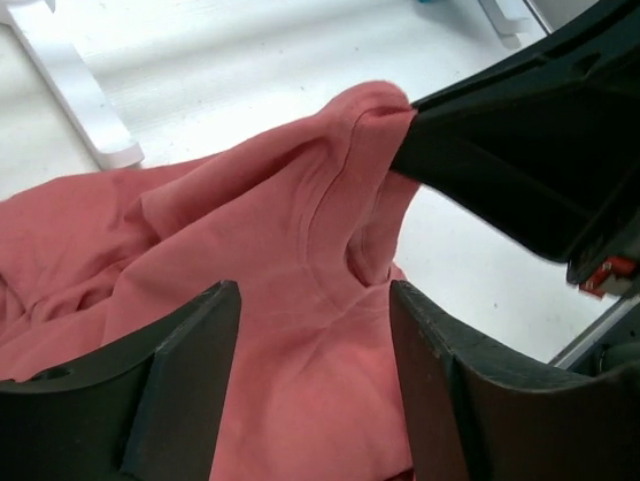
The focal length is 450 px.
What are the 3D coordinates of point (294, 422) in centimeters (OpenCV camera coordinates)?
(-1.7, 12.2, 30.1)

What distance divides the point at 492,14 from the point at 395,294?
54.8 centimetres

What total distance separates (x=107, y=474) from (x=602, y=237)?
13.9 centimetres

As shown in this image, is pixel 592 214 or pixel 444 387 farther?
pixel 592 214

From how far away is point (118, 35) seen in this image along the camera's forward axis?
1.309 ft

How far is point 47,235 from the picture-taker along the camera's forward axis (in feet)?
0.973

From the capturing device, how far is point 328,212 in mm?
182

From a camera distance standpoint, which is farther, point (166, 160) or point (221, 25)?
point (221, 25)

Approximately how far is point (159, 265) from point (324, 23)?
35.3 cm

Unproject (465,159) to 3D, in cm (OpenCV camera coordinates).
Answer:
(5.0, -2.8, 15.2)

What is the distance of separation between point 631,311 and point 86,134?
0.548 m

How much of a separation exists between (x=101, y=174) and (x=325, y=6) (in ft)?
0.997

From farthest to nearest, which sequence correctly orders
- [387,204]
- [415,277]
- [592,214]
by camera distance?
[415,277] > [387,204] > [592,214]

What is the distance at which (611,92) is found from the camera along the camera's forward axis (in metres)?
0.112

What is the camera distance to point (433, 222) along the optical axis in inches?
17.20

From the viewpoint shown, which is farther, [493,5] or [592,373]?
[493,5]

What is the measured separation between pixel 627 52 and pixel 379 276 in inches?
6.17

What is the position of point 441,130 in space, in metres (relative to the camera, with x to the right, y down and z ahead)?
(0.041, -0.037, 0.149)

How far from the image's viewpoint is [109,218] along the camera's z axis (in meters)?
0.318

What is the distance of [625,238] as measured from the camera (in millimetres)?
122

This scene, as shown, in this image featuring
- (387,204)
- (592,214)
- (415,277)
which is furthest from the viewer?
(415,277)

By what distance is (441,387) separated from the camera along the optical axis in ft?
0.269

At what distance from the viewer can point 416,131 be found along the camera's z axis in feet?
0.501
